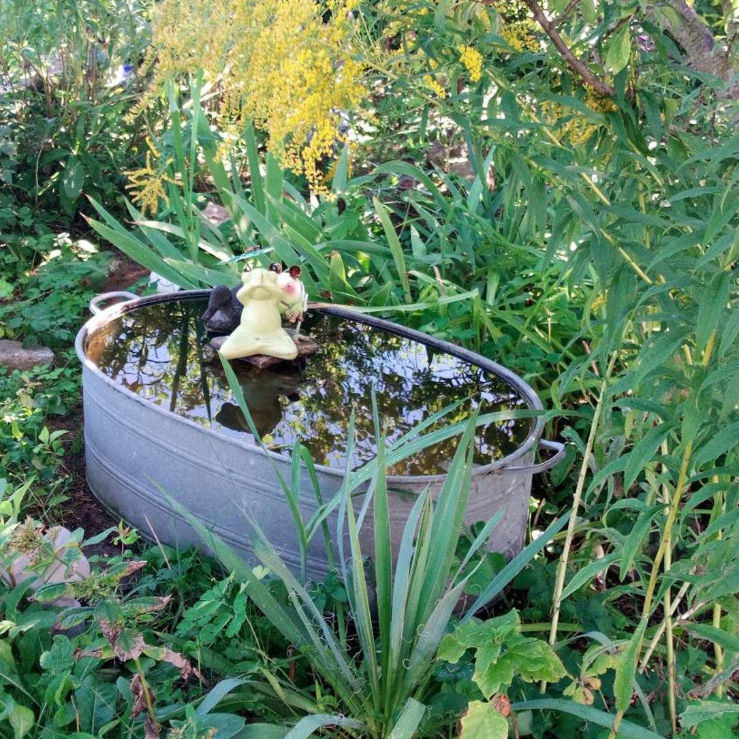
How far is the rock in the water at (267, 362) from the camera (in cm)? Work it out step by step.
Opposite edges: (201, 356), (321, 346)
Actual size ≈ 30.2 cm
Apparent size = √((321 − 201)² + (356 − 346)²) = 120 px
Focal length ≈ 1060 px
Depth = focal length × actual size ÷ apparent size = 1060 × 30.2 ÷ 120 = 266.8 cm
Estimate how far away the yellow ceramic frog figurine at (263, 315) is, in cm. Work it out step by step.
Opposite edges: (258, 268), (258, 354)
Actual size ≈ 21.0 cm
Apparent size = 354 − 268 = 86 px
Depth = focal length × actual size ÷ apparent size = 1060 × 21.0 ÷ 86 = 258.8 cm
